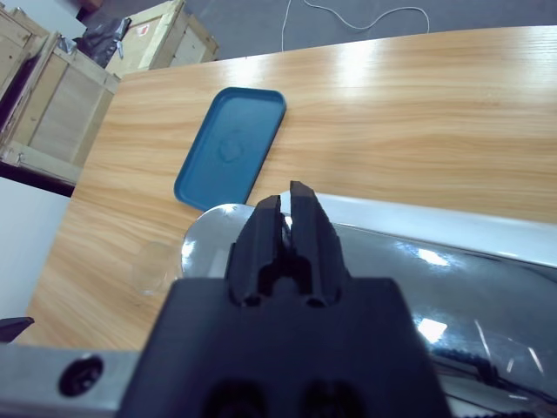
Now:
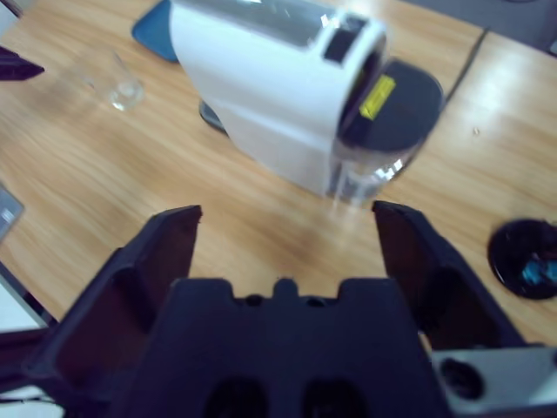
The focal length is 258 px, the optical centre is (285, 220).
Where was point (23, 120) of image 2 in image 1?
[99, 322]
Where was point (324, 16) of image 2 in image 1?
out of view
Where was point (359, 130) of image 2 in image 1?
out of view
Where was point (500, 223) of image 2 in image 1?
out of view
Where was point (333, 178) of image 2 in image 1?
out of view
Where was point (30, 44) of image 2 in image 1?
[84, 228]
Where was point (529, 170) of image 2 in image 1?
out of view
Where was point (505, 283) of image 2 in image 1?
out of view
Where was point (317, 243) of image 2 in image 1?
out of view
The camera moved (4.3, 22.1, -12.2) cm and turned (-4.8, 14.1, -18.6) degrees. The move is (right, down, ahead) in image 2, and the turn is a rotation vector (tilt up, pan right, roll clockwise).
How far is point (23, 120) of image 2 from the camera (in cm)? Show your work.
Same point in image 1: (99, 322)
Lens distortion: too large to triangulate
Depth by eye ≈ 51.0 cm
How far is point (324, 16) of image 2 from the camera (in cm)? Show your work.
Same point in image 1: out of view, so can't triangulate
Depth by eye ≈ 20.6 cm
